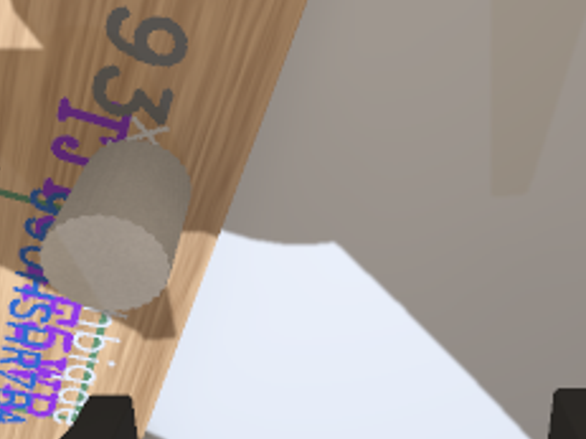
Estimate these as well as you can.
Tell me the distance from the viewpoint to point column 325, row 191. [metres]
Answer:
Point column 325, row 191 sits about 0.124 m away.
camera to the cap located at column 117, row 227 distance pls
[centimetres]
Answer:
I'd estimate 9.7 cm.
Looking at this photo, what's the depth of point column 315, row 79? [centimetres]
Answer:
About 10.9 cm from the camera.
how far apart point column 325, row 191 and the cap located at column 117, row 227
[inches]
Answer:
Around 1.7 in.
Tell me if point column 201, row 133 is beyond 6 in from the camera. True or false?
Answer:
False.
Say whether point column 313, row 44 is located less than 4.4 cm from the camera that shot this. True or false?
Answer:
False.
